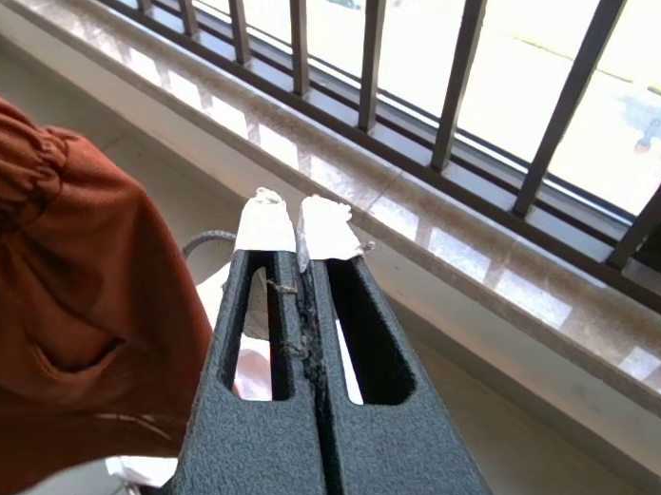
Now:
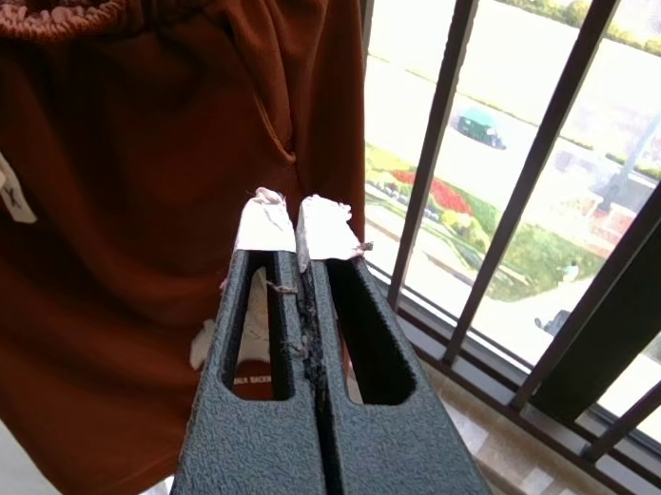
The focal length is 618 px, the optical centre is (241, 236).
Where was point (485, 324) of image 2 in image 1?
[565, 170]
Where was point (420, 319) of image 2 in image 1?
[479, 166]
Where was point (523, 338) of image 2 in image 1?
[624, 179]
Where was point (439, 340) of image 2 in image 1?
[507, 189]
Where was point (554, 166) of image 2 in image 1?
out of view
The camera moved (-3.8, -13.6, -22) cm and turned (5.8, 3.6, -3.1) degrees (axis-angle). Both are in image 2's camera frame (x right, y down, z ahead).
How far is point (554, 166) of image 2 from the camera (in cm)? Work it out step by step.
Match in image 1: out of view, so can't triangulate
Depth by eye ~ 74.4 cm
